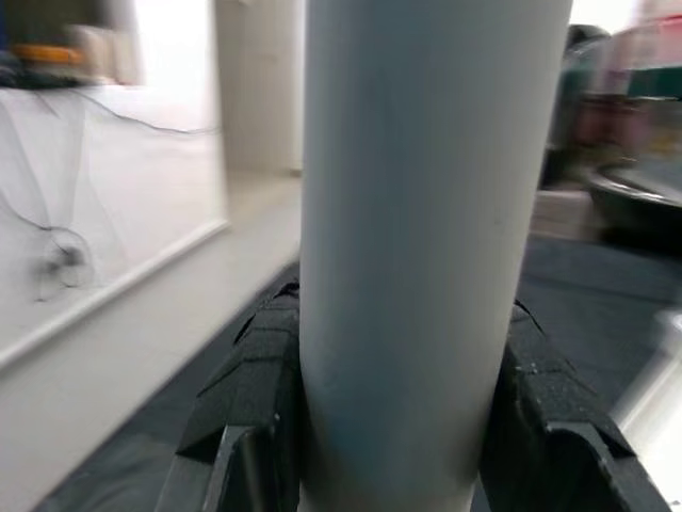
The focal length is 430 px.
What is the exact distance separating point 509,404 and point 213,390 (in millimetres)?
46

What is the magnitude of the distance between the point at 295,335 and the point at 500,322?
34mm

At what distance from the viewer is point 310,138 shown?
0.199 feet

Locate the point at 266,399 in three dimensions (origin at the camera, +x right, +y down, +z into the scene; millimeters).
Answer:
(-11, 21, 62)

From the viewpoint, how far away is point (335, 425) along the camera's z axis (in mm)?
66

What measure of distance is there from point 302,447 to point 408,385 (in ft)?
0.082

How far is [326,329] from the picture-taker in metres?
0.062

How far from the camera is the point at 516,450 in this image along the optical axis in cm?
6.5

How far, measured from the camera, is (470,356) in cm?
6.1

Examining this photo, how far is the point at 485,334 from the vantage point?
2.41 inches

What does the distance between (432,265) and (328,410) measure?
28 millimetres

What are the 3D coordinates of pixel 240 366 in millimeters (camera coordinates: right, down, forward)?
(-16, 18, 68)

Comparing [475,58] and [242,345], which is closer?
[475,58]

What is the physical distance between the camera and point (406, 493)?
0.067 meters

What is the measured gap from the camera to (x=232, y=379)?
0.066 meters

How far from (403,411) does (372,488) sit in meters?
0.016

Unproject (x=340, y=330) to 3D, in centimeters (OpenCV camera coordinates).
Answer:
(0.0, 1.1, 6.0)

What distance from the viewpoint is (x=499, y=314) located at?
0.062 metres
